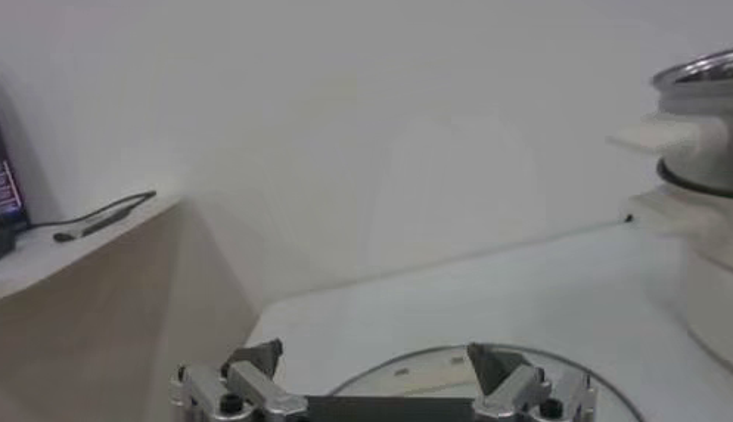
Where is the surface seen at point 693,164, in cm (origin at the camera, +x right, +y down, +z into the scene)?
(22.5, -3.2, 33.6)

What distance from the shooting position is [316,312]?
679mm

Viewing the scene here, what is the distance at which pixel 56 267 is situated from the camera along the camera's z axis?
0.43m

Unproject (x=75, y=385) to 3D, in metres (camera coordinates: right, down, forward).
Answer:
(-0.509, 0.305, 0.822)

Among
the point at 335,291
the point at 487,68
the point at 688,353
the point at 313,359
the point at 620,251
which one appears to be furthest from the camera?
the point at 335,291

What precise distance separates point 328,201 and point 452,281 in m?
0.21

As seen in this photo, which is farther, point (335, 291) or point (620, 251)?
point (335, 291)

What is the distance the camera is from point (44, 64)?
70.0cm

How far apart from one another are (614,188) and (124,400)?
0.86 m

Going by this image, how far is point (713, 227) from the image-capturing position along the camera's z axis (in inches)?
12.82

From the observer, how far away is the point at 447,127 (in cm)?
68.5

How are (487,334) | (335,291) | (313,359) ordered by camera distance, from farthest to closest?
(335,291), (313,359), (487,334)

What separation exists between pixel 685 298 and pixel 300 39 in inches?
21.35

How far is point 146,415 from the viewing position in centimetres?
82.9

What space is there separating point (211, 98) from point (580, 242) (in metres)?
0.55

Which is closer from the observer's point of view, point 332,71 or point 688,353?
point 688,353

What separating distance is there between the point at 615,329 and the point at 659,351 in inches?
1.93

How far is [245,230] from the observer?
741mm

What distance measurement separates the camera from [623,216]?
69.5cm

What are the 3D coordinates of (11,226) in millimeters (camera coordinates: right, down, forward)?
(-517, 22, 690)

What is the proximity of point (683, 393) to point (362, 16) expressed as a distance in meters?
0.55

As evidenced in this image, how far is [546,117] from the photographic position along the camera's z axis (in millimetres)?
674
